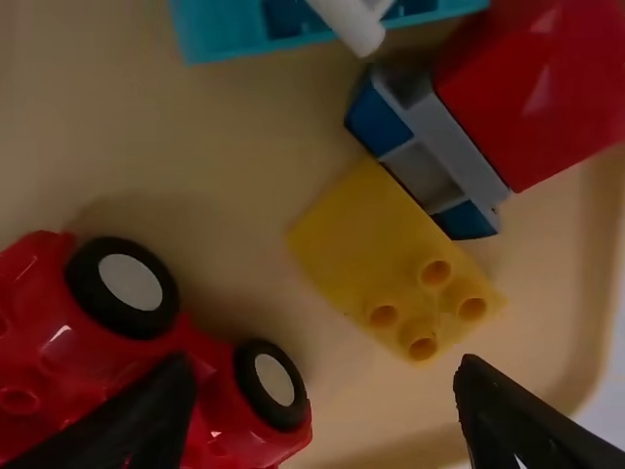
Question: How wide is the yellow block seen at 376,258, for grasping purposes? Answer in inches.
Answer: 1.2

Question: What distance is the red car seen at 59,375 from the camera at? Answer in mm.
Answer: 76

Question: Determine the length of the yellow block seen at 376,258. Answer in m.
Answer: 0.052

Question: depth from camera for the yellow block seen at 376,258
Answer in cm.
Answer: 9.3

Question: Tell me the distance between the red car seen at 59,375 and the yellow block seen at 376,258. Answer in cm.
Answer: 7.2

